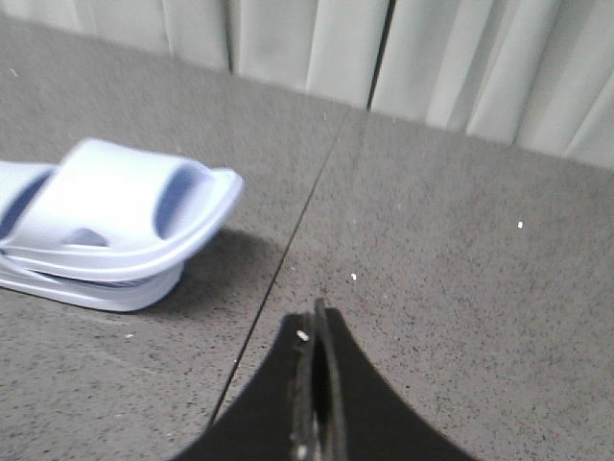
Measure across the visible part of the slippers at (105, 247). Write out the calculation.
Real size ≈ 12.0 cm
Edge pixels: (93, 309), (127, 147)
Apparent size = √((127 − 93)² + (309 − 147)²) = 166 px
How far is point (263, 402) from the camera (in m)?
0.08
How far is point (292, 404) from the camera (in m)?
0.07
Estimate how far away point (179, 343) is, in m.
0.34
